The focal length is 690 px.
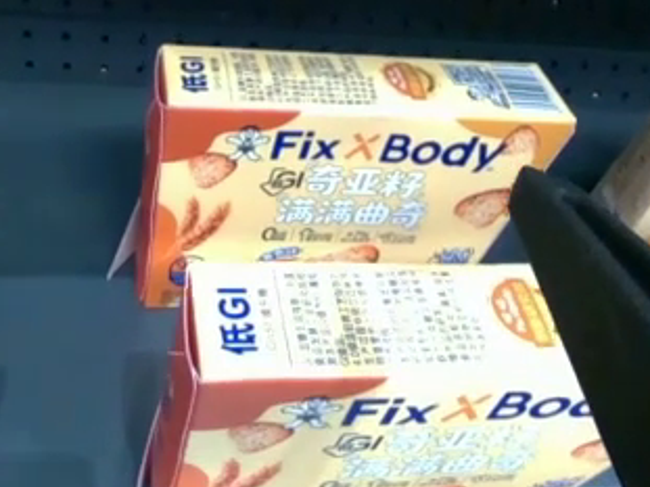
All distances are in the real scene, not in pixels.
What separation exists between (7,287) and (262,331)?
191 millimetres

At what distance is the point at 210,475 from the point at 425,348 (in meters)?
0.082

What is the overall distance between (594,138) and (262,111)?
35.3 centimetres

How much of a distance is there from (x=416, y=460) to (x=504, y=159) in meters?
0.128

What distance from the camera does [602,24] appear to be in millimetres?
479

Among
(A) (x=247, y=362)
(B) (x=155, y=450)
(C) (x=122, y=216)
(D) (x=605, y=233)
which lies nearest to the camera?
(D) (x=605, y=233)

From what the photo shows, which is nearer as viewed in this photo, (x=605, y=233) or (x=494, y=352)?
(x=605, y=233)

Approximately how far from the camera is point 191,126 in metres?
0.241

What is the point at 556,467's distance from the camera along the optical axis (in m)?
0.269

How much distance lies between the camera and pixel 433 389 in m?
0.198

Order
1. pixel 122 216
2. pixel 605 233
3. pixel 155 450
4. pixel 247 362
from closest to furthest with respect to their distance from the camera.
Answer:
1. pixel 605 233
2. pixel 247 362
3. pixel 155 450
4. pixel 122 216

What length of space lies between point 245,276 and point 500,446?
0.347 feet

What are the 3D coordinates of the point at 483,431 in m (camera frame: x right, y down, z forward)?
(0.047, 0.057, 0.226)

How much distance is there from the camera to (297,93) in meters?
0.251

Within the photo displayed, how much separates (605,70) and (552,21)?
7.0cm

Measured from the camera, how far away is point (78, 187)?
368mm

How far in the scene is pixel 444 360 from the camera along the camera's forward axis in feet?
0.642

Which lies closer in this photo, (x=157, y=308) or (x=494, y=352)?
(x=494, y=352)

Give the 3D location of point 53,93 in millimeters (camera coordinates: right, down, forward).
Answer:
(-170, -95, 409)

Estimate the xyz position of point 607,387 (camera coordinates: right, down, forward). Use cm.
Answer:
(3.7, 1.9, 10.2)

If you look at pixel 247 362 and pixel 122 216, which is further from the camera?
pixel 122 216

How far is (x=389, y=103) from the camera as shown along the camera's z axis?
0.859 feet

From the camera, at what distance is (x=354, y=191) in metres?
0.291
